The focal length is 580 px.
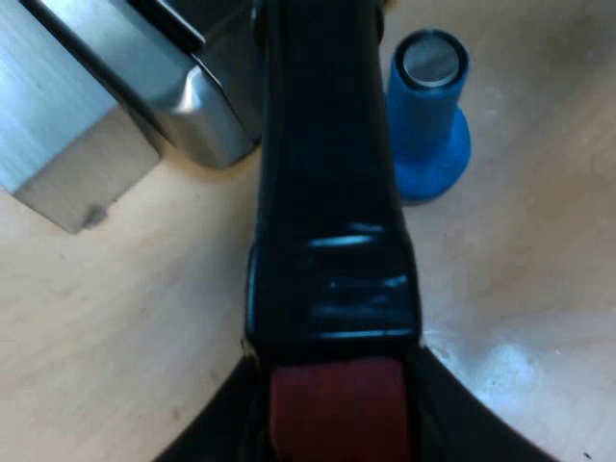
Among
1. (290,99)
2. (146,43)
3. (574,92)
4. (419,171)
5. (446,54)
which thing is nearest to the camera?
(290,99)

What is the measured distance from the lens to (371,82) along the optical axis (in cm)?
10.5

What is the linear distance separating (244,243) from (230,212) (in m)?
0.02

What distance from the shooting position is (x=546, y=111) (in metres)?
0.26

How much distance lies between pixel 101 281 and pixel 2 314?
4.4 cm

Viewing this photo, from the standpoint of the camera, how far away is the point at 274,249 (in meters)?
0.09

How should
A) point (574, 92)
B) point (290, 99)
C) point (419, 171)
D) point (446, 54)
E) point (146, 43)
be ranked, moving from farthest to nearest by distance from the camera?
point (574, 92)
point (419, 171)
point (146, 43)
point (446, 54)
point (290, 99)

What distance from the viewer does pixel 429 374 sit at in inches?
3.24

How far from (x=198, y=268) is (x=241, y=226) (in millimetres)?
26

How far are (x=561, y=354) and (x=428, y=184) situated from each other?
0.09m

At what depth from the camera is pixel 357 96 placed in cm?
10.3

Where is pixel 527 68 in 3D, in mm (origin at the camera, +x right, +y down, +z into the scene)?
(97, -81, 269)

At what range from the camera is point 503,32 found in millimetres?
275

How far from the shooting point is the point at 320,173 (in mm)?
95

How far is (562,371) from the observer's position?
233mm

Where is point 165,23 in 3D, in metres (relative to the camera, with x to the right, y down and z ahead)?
(-0.056, -0.083, 0.220)

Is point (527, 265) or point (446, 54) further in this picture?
point (527, 265)

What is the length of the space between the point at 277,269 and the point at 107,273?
18.8 cm

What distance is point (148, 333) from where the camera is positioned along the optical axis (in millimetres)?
246

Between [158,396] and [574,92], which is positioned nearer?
[158,396]

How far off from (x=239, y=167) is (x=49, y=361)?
114 mm

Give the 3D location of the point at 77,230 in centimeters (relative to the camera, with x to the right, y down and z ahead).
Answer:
(-10.4, -0.7, 25.7)
